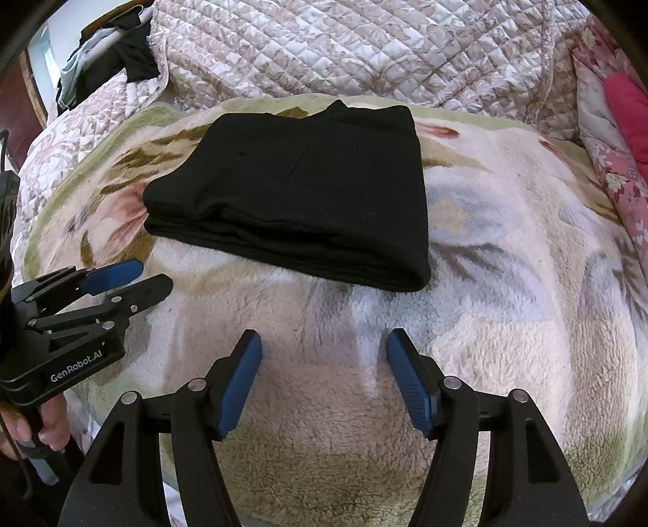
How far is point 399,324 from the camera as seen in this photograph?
0.119 m

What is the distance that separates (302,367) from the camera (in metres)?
0.113

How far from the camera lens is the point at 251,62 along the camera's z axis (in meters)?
0.323

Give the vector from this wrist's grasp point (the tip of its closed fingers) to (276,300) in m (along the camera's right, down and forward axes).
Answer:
(-0.026, -0.021, 0.008)

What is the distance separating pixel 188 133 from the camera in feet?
0.953

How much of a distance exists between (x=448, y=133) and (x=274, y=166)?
21.1 centimetres

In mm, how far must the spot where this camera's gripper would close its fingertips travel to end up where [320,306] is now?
19

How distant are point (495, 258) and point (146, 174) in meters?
0.386

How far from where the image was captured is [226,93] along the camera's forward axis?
1.228 ft

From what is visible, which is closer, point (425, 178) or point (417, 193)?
point (417, 193)

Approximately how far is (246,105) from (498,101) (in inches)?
16.50

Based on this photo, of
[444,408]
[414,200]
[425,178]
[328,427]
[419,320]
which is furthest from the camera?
[425,178]

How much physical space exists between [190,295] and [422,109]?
363 mm

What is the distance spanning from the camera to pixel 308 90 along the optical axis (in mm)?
347

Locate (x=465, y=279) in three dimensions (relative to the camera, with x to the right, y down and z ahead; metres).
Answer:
(0.082, 0.004, 0.127)

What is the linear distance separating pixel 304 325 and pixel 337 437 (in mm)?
58

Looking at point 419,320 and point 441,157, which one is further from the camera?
point 441,157

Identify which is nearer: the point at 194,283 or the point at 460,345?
the point at 460,345

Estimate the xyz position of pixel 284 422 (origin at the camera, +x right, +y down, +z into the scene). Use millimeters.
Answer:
(-17, 68, 98)

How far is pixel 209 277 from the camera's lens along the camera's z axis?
0.496 ft

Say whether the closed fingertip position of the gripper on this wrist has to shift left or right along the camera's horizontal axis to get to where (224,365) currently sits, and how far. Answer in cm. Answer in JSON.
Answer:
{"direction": "left", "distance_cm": 3.9}

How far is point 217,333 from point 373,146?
167 mm

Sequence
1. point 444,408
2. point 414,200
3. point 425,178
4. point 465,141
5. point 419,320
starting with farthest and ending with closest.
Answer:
point 465,141, point 425,178, point 414,200, point 419,320, point 444,408

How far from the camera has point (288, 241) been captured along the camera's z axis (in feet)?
0.454

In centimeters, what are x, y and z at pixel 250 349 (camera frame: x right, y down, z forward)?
(-3.1, 3.3, 10.1)

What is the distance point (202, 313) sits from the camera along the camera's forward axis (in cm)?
13.6

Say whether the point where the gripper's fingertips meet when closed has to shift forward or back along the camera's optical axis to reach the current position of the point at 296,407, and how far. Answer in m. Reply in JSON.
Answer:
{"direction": "back", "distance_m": 0.027}
